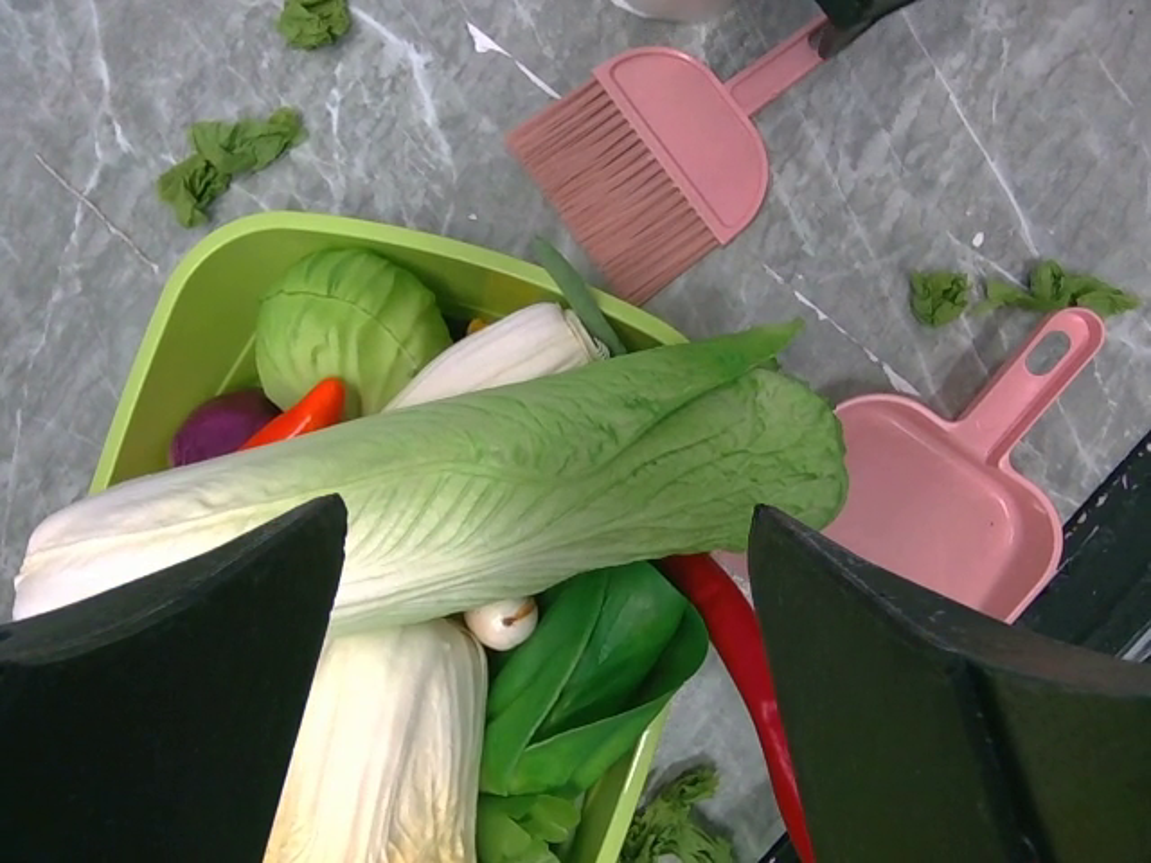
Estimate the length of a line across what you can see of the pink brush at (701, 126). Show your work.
Physical size ≈ 16.7 cm
Opposite edges: (567, 224), (814, 44)
Apparent size = √((814 − 567)² + (224 − 44)²) = 306 px
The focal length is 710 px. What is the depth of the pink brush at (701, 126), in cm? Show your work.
Depth = focal length × physical size / apparent size = 710 × 16.7 / 306 = 38.7 cm
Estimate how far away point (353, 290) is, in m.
0.31
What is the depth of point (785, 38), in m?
0.39
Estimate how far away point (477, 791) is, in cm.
29.2
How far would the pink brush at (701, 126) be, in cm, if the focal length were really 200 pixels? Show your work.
Depth = focal length × physical size / apparent size = 200 × 16.7 / 306 = 10.9 cm
